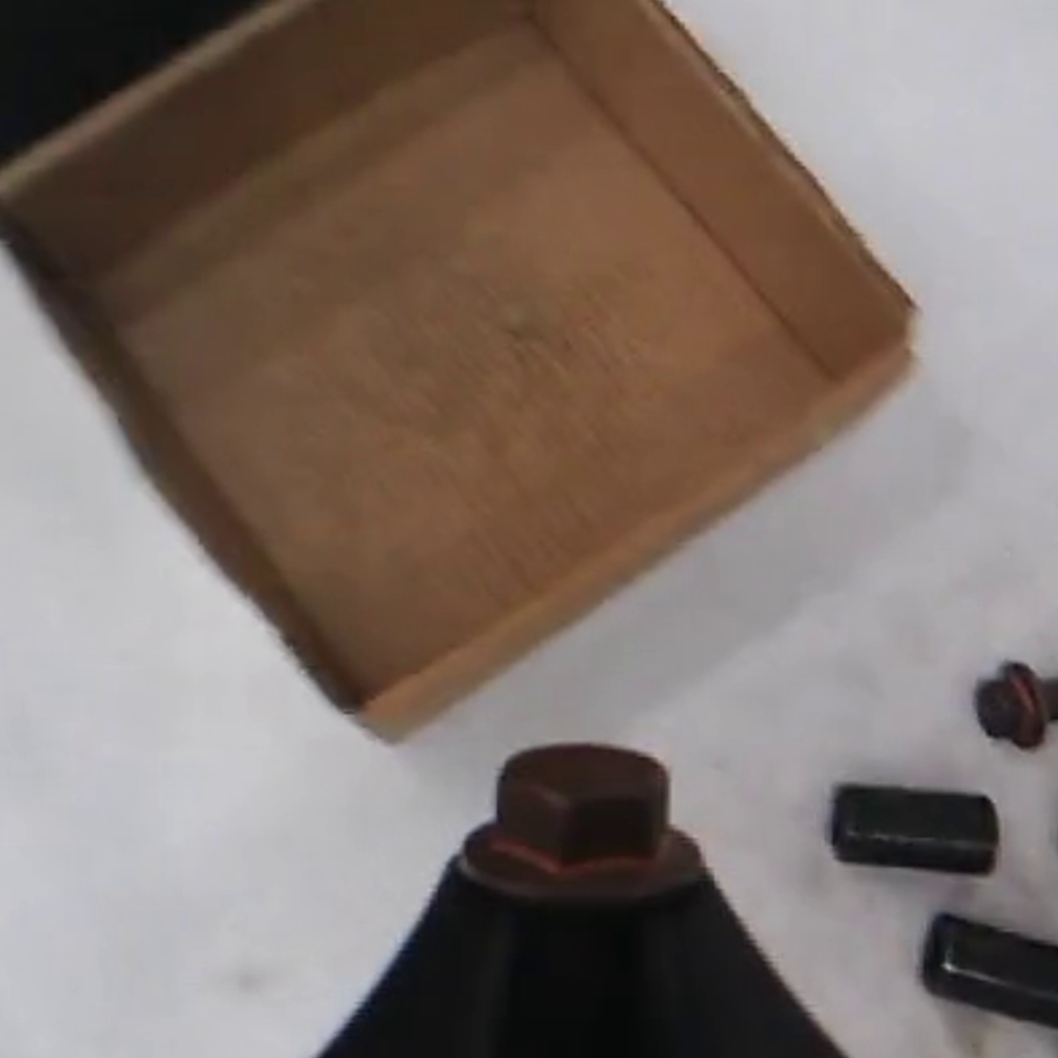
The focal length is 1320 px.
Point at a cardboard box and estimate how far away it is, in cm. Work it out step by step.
Pixel: (444, 283)
Edge pixels: (161, 482), (725, 85)
Size in the image = √((725 - 161)² + (482 - 85)²) = 690 px
Actual size ≈ 16.9 cm
Depth = focal length × actual size / size in the image = 1320 × 16.9 / 690 = 32.3 cm
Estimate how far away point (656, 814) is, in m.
0.108
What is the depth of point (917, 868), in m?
0.306
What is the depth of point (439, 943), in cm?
9.5
